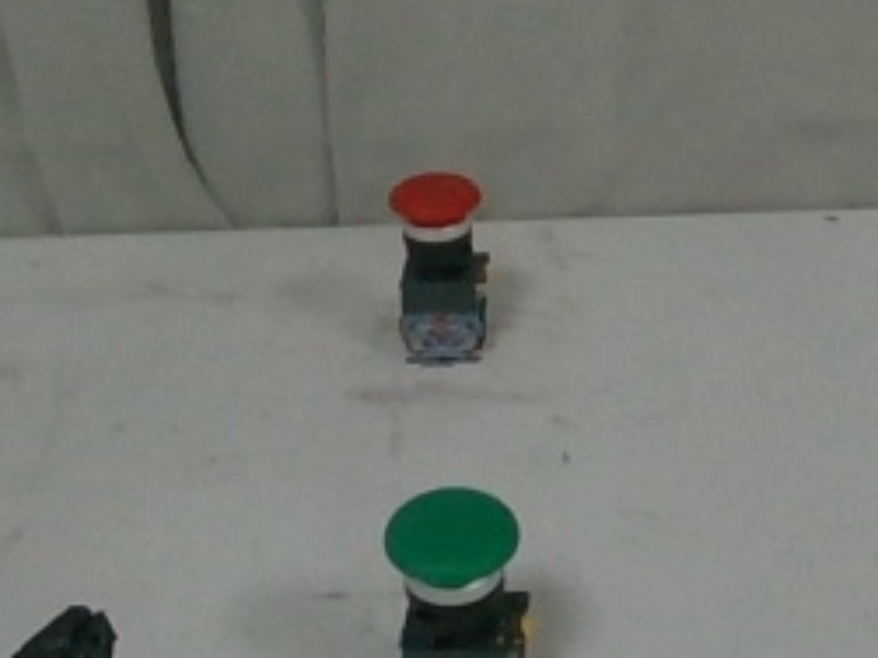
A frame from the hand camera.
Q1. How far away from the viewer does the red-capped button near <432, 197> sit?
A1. Its depth is about 58.0 centimetres.

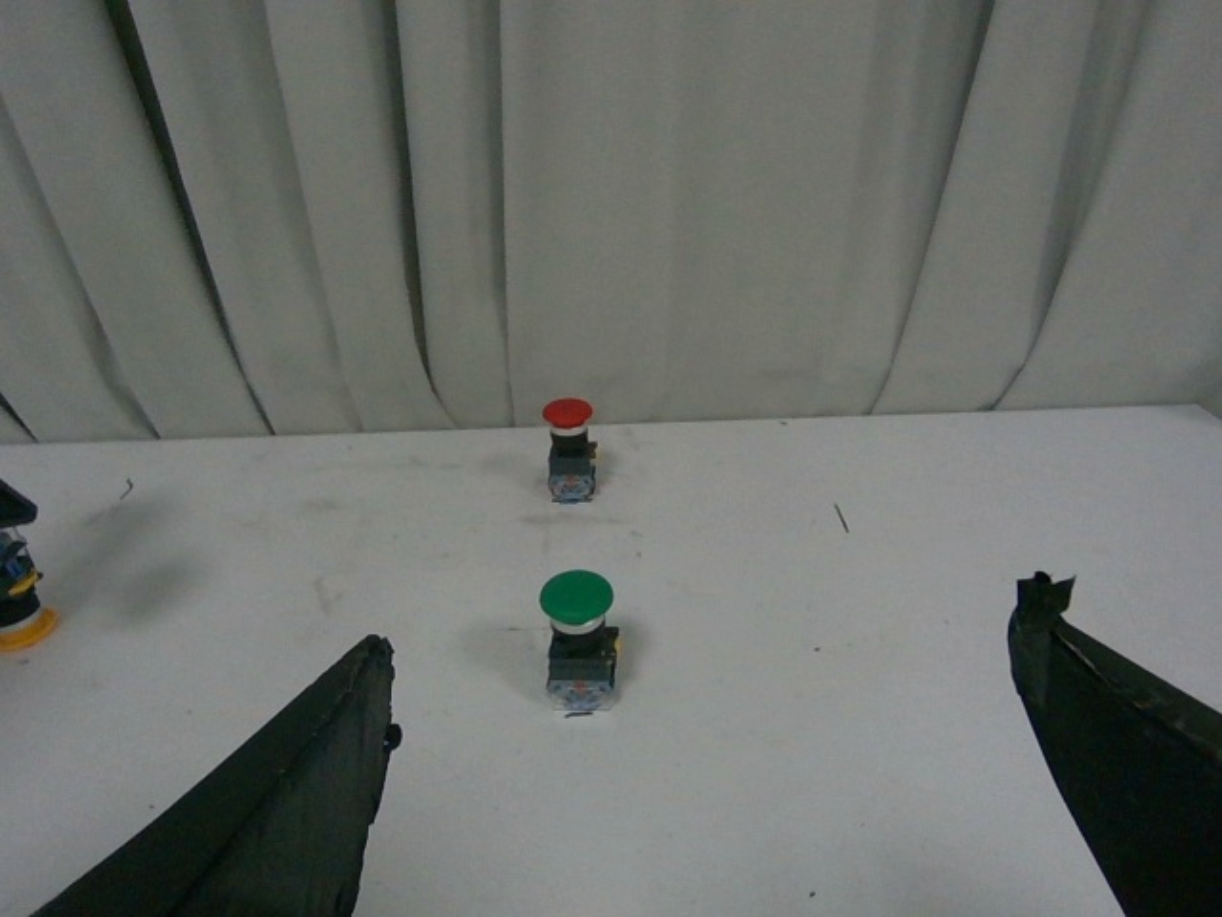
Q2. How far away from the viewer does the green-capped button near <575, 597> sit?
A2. Its depth is about 39.2 centimetres.

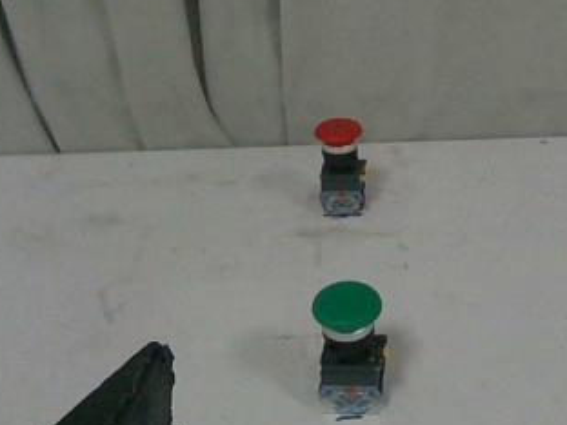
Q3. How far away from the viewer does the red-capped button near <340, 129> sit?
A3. Its depth is about 58.1 centimetres.

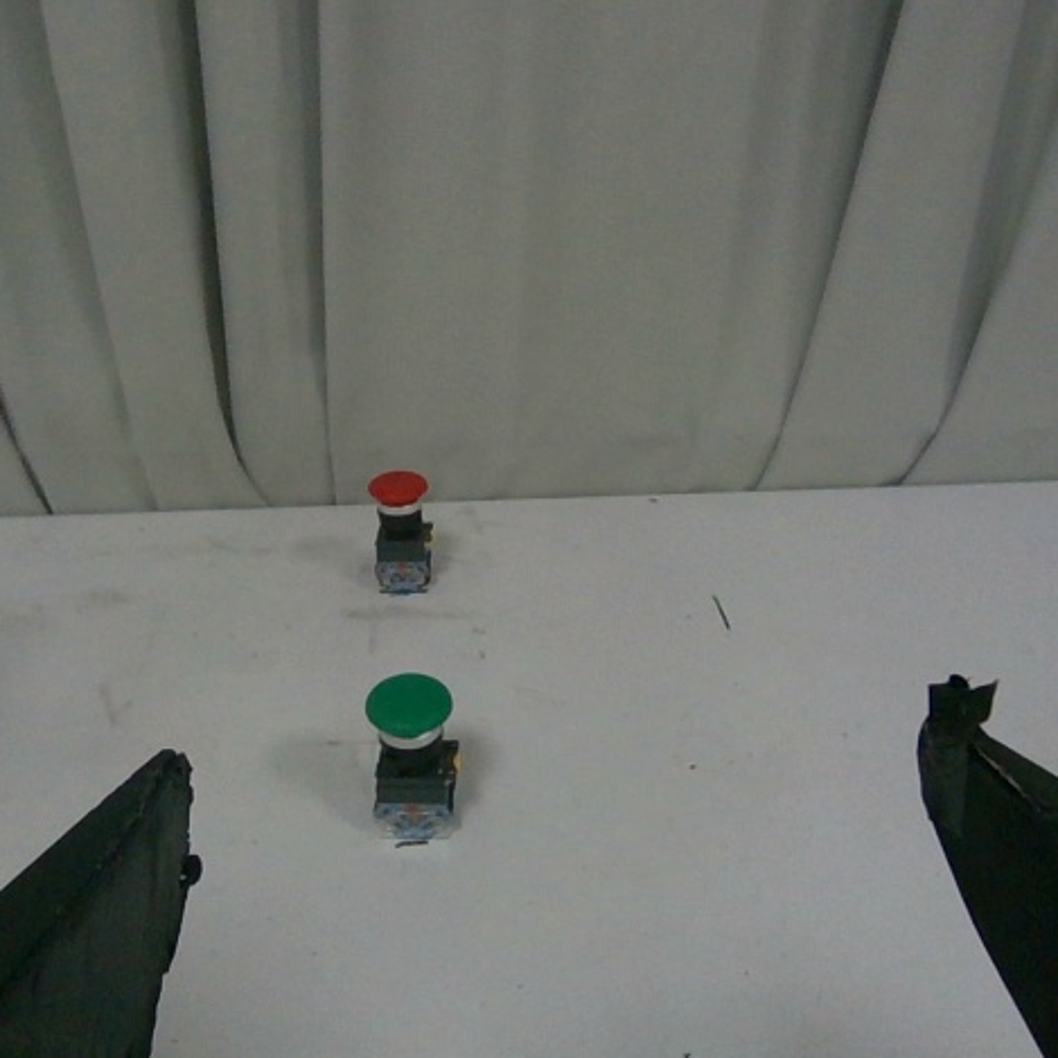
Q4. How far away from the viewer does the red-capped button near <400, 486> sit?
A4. Its depth is about 58.1 centimetres.

